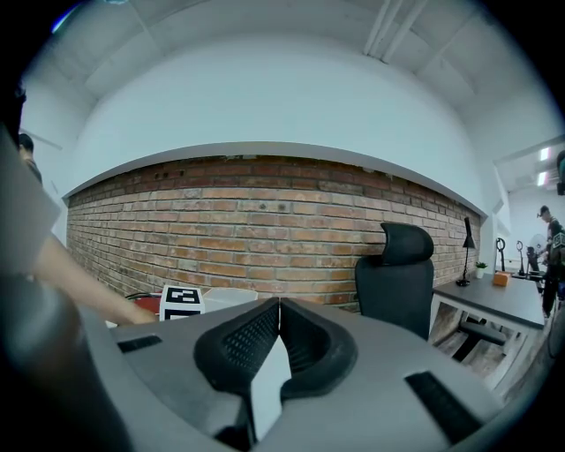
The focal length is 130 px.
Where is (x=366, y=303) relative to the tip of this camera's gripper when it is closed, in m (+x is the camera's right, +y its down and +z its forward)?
(0.288, 0.204, 0.266)

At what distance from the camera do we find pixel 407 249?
1.266 feet

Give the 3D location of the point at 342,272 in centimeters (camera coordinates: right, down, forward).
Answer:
(26.6, 20.2, 55.3)

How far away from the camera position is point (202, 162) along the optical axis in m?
0.552

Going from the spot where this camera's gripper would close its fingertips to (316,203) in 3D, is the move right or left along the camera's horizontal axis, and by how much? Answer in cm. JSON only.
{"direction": "right", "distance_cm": 14.9}

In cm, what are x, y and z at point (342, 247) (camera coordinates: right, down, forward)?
(26.3, 9.0, 55.7)

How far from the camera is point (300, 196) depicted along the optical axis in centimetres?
56.0

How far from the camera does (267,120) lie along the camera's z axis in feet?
1.376

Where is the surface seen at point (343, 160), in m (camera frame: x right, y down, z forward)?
(0.258, -0.287, 0.507)

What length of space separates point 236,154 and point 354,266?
0.717 m

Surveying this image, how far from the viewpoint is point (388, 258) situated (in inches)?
15.35

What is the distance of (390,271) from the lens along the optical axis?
407 mm

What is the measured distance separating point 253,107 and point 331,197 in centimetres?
49.5

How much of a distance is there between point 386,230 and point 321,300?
396 millimetres

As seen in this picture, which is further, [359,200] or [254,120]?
[359,200]

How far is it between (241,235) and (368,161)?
24.76 inches

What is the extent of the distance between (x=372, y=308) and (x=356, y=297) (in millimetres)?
197

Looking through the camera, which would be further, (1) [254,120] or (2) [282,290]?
(2) [282,290]

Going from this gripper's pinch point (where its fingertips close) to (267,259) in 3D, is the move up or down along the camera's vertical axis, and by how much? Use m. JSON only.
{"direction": "down", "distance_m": 0.080}

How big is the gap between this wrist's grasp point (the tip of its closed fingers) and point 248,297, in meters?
0.422

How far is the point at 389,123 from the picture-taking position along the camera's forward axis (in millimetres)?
447

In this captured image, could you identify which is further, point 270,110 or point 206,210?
point 206,210

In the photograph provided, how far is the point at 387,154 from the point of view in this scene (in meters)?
0.442

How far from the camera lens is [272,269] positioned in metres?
0.545

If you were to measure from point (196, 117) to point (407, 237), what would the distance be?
959 millimetres
